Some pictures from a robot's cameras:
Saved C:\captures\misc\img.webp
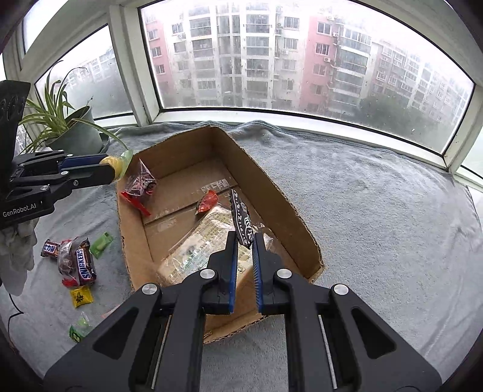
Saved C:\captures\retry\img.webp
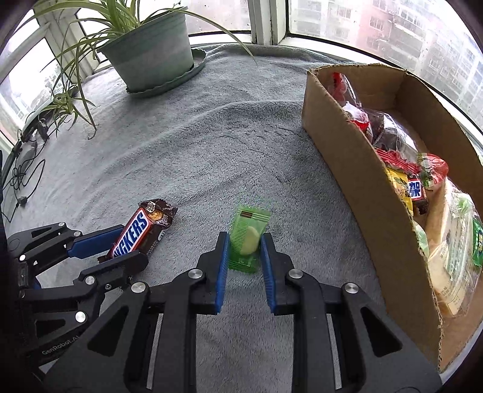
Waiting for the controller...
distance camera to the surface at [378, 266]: 9.8 cm
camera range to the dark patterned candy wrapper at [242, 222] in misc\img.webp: 13.8 cm
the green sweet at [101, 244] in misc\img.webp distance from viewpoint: 21.1 cm
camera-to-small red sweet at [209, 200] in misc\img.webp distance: 22.3 cm
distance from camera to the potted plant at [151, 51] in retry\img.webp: 17.0 cm
